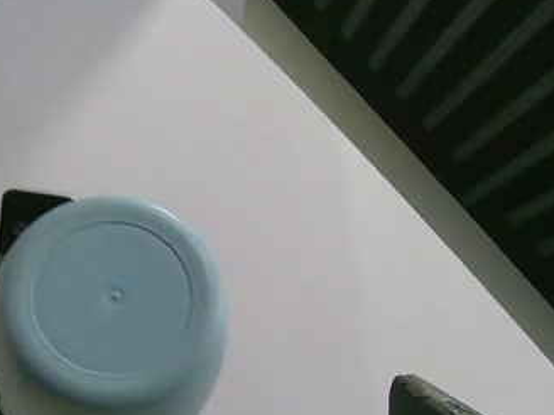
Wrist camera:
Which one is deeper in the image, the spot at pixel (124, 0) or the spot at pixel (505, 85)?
the spot at pixel (505, 85)
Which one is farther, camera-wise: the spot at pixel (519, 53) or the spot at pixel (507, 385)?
the spot at pixel (519, 53)
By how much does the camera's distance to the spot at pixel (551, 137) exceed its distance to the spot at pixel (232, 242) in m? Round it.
1.30m
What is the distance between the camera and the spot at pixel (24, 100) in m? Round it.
0.78m
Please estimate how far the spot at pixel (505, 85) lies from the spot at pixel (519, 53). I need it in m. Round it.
0.12m
